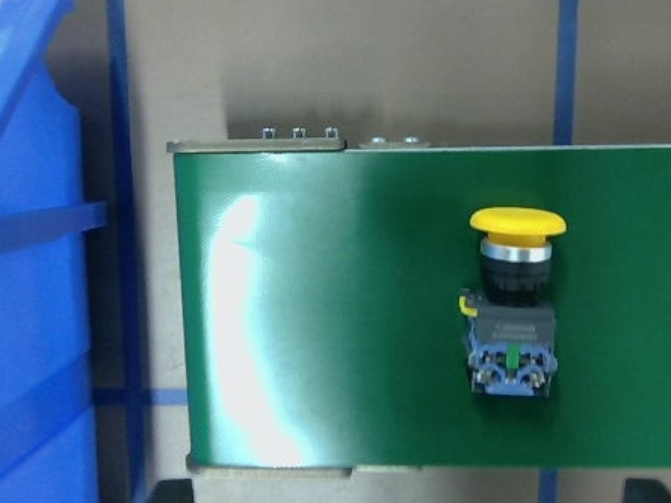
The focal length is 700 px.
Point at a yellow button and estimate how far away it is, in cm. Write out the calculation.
Position in the image: (519, 227)
Edges: (473, 227), (565, 227)
Size in the image = 565 - 473 = 92 px
Physical size ≈ 4.0 cm
Depth = focal length · physical size / size in the image = 700 · 4.0 / 92 = 30.4 cm
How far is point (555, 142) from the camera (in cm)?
37.4
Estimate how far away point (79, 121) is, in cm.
37.7
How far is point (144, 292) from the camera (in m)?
0.40
